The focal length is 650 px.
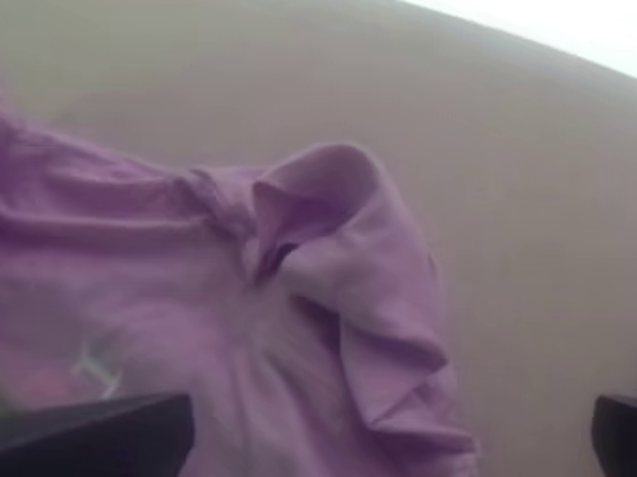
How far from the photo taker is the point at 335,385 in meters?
0.246

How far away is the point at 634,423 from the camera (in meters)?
0.086

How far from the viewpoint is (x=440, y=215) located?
31.0 centimetres

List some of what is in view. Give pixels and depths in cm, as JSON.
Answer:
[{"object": "shirt", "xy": [192, 307], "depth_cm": 28.7}]

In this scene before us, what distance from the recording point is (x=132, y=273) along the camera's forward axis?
0.982 ft

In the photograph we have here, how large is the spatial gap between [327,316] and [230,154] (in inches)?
5.02

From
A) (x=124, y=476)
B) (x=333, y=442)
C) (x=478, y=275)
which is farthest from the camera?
(x=478, y=275)

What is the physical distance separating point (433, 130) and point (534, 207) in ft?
0.222

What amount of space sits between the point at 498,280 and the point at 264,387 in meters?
0.119

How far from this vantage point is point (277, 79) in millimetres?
360

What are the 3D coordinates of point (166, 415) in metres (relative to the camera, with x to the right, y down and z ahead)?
(-0.024, 0.027, 0.096)

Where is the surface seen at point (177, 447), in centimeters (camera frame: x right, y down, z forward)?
(-2.3, 3.3, 9.9)

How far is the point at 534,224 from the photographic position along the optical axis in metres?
0.302

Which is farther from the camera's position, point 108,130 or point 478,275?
point 108,130

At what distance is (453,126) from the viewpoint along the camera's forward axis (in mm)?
332

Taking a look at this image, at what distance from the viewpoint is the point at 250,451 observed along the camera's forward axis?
0.816ft

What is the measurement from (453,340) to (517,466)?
63 mm

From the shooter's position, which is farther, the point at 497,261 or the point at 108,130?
the point at 108,130
